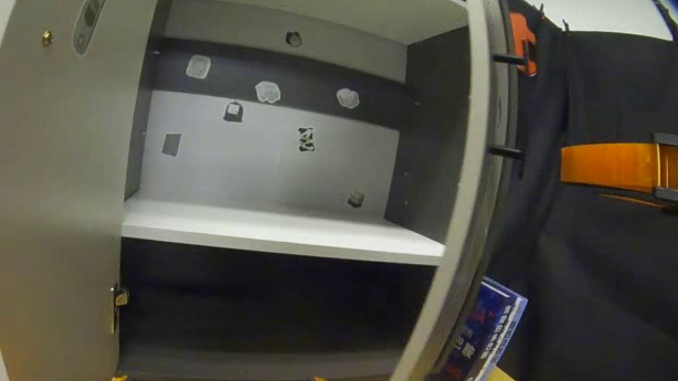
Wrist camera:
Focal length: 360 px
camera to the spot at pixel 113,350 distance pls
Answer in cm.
The depth is 26.9 centimetres.
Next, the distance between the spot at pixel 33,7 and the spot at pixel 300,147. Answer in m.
0.566 metres
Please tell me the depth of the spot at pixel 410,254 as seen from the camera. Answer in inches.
I'd say 16.3 inches.
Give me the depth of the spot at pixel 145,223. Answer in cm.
I'd estimate 32.1 centimetres.
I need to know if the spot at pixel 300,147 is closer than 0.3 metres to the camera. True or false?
False
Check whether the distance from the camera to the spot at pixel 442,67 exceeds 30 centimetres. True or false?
True
